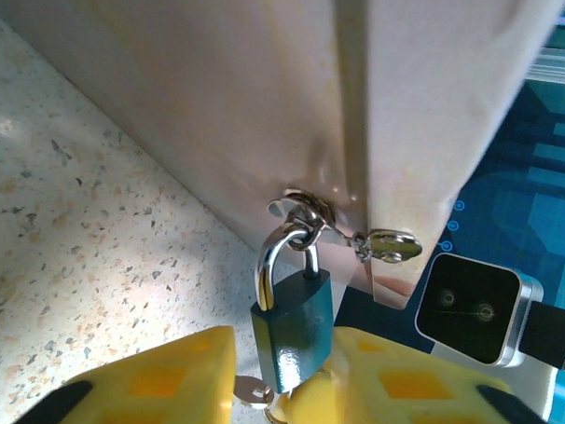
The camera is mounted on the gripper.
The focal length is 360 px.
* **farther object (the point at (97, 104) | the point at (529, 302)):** point at (529, 302)
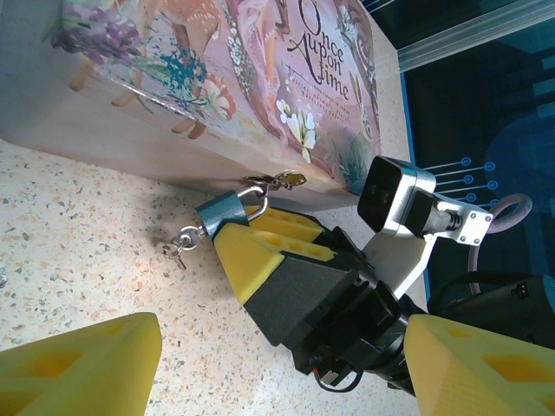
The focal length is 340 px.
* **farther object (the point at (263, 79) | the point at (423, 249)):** point at (423, 249)
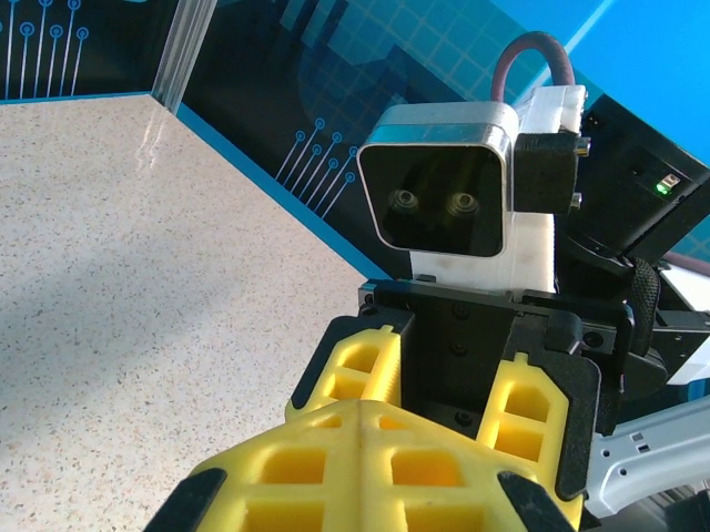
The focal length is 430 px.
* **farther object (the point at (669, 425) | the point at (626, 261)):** point at (669, 425)
